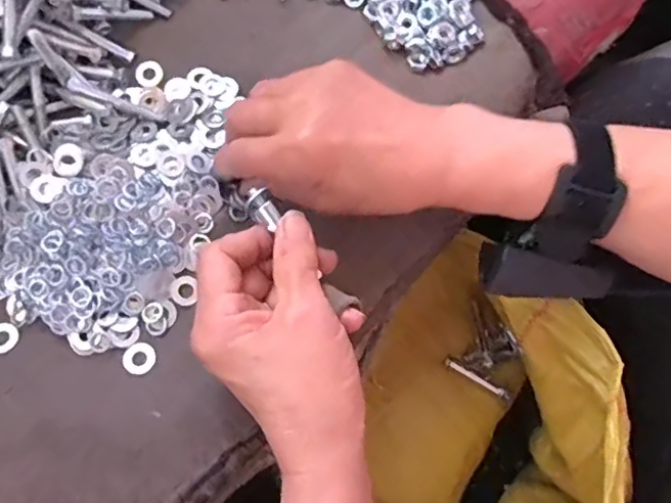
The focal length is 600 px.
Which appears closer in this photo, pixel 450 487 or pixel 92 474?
pixel 92 474

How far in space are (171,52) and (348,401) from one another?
253mm

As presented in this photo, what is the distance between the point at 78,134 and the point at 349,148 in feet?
0.569

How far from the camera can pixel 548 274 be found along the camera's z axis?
1.114ft

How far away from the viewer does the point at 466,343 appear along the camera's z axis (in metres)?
0.484

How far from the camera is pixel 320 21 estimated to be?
394 millimetres

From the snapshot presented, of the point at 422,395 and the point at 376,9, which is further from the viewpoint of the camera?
the point at 422,395

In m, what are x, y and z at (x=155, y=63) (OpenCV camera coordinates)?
(-0.114, -0.120, 0.380)

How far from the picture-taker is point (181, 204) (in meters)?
0.350

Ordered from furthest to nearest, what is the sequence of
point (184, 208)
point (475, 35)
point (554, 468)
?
1. point (554, 468)
2. point (475, 35)
3. point (184, 208)

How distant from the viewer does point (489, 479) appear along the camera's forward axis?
633 millimetres

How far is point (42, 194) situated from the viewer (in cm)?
33.4

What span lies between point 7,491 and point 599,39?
1.514ft

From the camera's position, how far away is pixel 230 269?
0.953 ft

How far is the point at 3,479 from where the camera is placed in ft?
0.987

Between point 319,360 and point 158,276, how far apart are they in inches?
4.87

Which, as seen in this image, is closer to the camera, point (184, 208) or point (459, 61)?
point (184, 208)

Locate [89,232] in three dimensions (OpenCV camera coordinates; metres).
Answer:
(-0.136, -0.011, 0.331)

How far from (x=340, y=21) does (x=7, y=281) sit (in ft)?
0.844

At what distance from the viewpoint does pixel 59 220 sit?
33.0cm

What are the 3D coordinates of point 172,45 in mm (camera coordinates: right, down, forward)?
(-105, -133, 385)

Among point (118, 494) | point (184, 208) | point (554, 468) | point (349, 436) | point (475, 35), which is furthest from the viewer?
point (554, 468)

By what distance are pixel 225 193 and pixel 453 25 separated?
182 millimetres
